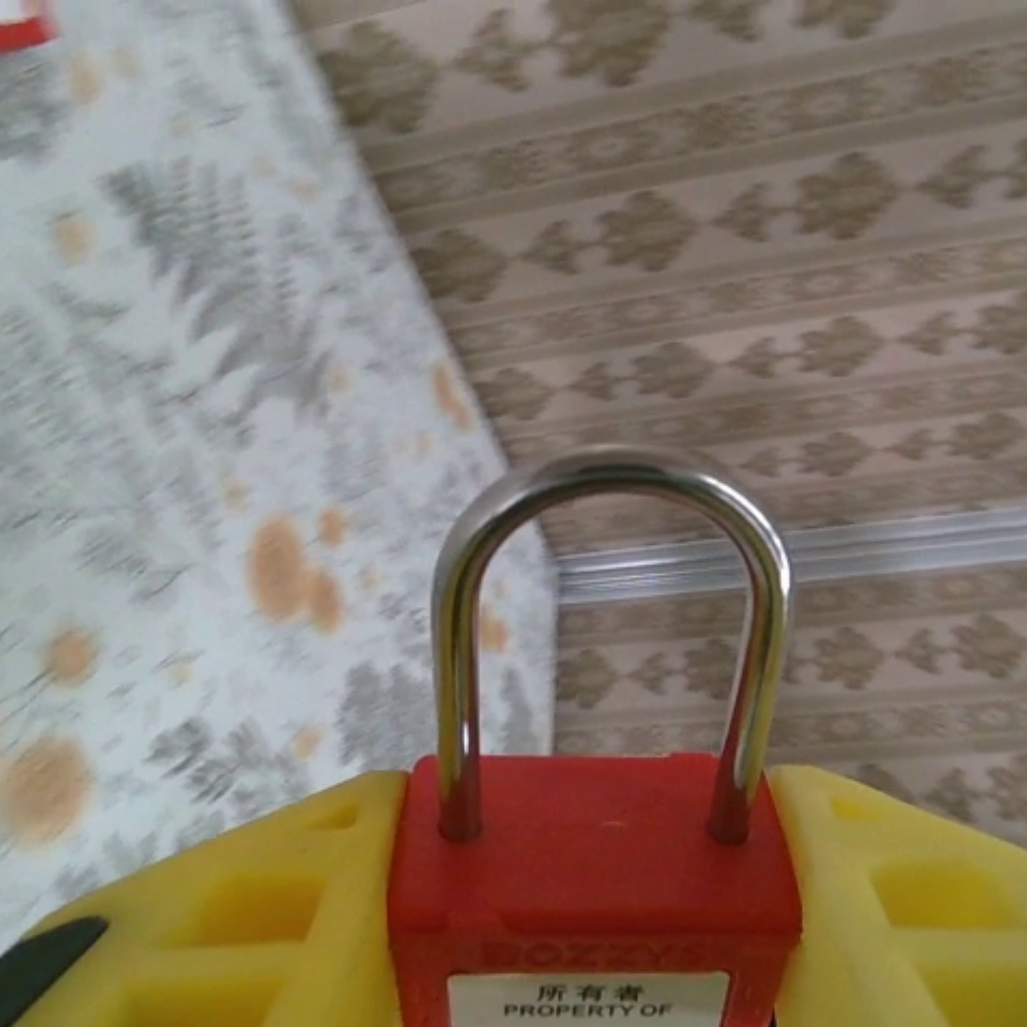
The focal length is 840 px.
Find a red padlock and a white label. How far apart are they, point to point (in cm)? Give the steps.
Red padlock: pixel (598, 903), depth: about 7.3 cm
White label: pixel (649, 995), depth: about 7.6 cm
Offset in the image plane: about 1.1 cm
Depth offset = 7.6 - 7.3 = 0.3 cm
Distance = sqrt(offset in the image plane^2 + depth offset^2) = sqrt(1.1^2 + 0.3^2) = 1.1 cm
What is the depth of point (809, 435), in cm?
76.5
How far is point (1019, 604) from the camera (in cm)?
83.3
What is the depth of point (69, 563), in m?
0.250
